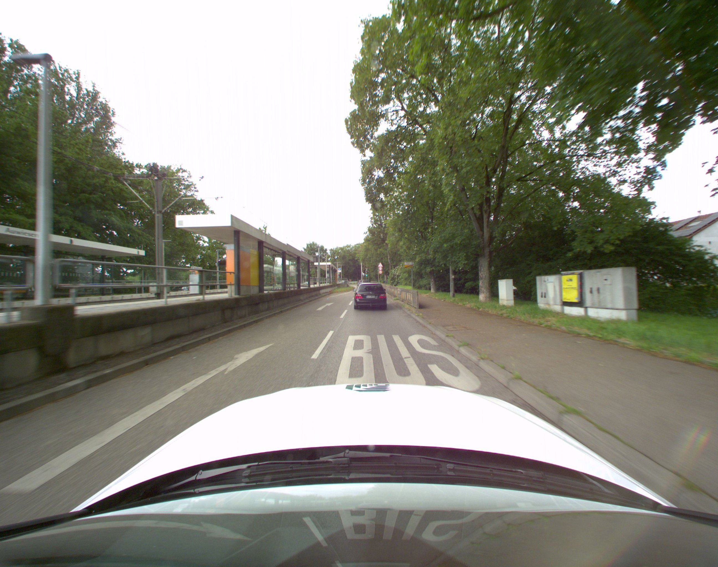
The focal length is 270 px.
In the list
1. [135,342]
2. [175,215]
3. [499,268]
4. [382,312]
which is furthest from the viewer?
[499,268]

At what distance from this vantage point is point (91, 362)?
14.8 ft

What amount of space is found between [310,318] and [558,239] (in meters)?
13.7

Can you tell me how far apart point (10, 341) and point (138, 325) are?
1.92 metres

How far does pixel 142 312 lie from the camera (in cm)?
545

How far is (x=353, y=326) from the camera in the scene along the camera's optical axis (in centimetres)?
923

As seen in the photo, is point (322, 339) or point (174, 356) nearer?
point (174, 356)

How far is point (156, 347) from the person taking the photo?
5.67 metres

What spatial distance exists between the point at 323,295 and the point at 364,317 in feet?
51.4

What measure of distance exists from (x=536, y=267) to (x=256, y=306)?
533 inches

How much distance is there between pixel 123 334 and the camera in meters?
5.15

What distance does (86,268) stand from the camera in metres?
26.1

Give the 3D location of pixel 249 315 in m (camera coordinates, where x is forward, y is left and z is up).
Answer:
(10.69, 4.56, -1.33)

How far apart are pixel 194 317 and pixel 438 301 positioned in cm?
1311

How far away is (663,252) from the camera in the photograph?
11.9 metres

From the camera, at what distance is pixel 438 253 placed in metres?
14.5

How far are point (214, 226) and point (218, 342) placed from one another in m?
4.39

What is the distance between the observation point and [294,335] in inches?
302

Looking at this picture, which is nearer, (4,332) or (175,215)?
(4,332)

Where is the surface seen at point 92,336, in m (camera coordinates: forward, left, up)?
(4.54, 4.59, -0.91)

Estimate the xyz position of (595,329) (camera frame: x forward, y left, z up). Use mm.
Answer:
(6052, -5227, -1068)

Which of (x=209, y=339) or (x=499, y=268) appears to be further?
(x=499, y=268)

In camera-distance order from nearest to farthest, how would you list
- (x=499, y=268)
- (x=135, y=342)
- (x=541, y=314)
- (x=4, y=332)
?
1. (x=4, y=332)
2. (x=135, y=342)
3. (x=541, y=314)
4. (x=499, y=268)
